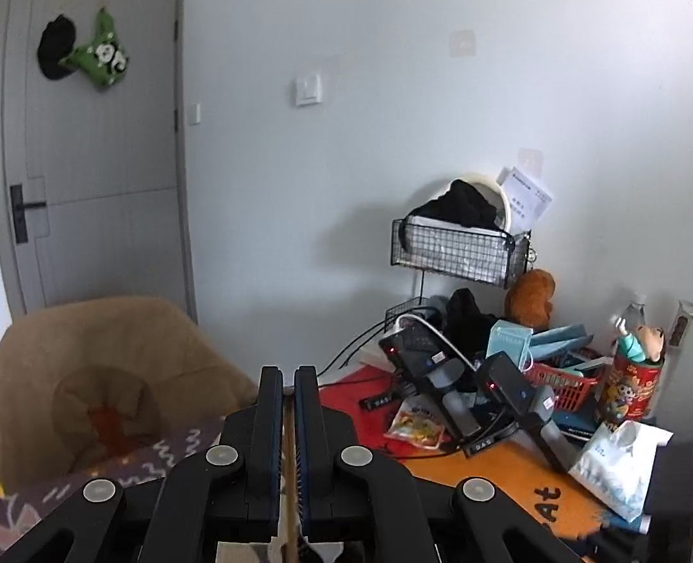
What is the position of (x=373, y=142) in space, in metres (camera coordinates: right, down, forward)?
(0.075, -0.351, 0.958)

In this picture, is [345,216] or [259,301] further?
[259,301]

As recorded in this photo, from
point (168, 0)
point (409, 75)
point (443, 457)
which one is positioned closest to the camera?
point (443, 457)

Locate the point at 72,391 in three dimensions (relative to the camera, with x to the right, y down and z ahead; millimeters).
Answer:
(-484, 205, 567)

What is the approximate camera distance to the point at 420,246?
2.502ft

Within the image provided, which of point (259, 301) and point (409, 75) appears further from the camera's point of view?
point (259, 301)

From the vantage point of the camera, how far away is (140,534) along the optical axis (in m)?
0.056

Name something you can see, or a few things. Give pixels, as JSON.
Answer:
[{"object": "wooden chopstick", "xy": [291, 524]}]

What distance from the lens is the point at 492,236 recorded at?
65.9 cm

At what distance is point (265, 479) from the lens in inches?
2.85

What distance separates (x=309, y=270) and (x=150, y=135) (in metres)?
0.978

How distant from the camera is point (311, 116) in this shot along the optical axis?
1.072 metres

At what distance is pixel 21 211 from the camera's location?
112.1 centimetres

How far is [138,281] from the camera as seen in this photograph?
160.3 cm

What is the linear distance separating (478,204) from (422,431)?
1.309 ft

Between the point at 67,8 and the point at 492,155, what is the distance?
5.414ft

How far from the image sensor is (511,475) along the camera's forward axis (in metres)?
0.495

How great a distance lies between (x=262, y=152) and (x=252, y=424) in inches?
50.40
